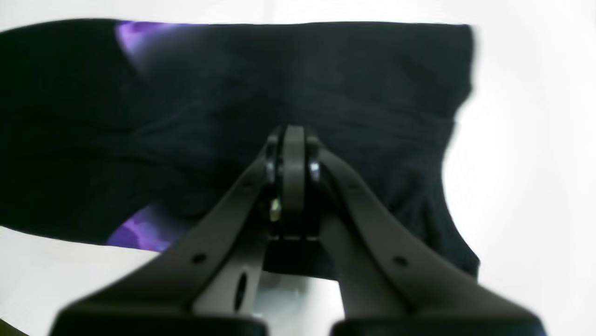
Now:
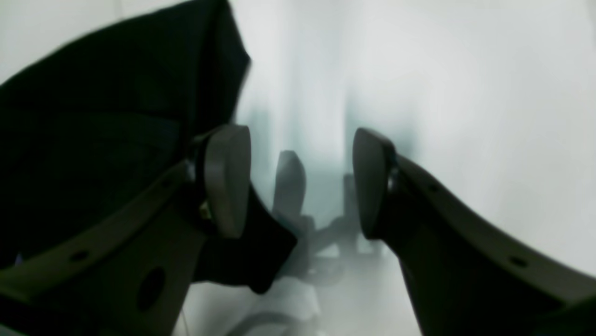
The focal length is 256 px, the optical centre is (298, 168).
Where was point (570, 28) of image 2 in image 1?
out of view
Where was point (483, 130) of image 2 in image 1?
[552, 193]
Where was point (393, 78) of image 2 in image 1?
[492, 132]
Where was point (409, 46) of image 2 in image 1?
[508, 112]
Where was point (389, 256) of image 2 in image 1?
hidden
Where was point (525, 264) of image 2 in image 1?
on the gripper
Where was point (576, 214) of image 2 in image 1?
out of view
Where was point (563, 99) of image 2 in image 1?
out of view
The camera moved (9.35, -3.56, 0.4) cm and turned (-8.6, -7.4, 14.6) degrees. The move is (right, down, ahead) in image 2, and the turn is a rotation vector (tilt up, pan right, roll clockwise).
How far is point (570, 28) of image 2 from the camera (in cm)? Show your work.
In image 1: out of view, so can't triangulate
Depth ≈ 14.1 cm
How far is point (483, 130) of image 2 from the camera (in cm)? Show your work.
In image 1: (552, 193)
Lens distortion: small
With the camera's turn undone = (552, 193) rotated by (8.6, 7.4, -14.6) degrees = (625, 75)
Parallax in x = 625 − 483 = 142 px
Pixels from centre = 625 − 298 = 327 px
Depth = (focal length × move right − pixels from centre × move ahead) / parallax = (256 × 9.35 − 327 × 0.4) / 142 = (2393.6 − 130.8) / 142 = 2262.8 / 142 = 15.9 cm
